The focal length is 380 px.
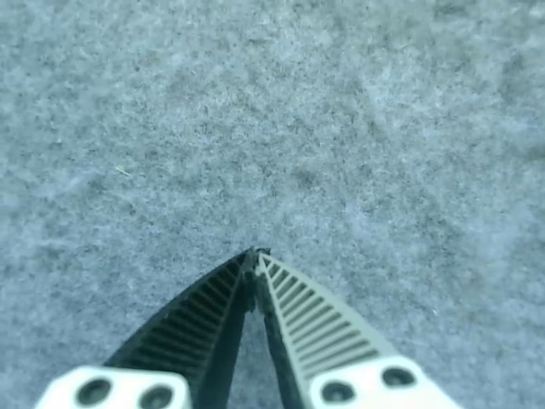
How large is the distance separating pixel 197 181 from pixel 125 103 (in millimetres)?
40

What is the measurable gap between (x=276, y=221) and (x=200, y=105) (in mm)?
52

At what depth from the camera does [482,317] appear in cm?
13.2

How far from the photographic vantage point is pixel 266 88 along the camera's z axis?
14.2 centimetres

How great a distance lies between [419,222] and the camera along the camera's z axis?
0.445 ft

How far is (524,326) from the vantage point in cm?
13.1

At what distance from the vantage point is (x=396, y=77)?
14.1 cm

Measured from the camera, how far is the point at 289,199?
13.8cm

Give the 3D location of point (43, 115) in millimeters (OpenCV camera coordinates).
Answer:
(-86, -33, 144)

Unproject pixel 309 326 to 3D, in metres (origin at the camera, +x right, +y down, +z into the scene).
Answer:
(0.009, 0.030, 0.095)

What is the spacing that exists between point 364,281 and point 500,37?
0.103 metres

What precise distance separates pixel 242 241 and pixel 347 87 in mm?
68

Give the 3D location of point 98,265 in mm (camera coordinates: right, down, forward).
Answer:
(-62, 22, 137)

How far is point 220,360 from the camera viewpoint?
0.093 meters

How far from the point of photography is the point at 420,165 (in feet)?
0.452

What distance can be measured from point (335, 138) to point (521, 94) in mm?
69

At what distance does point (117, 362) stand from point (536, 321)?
133 mm

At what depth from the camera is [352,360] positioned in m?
0.082
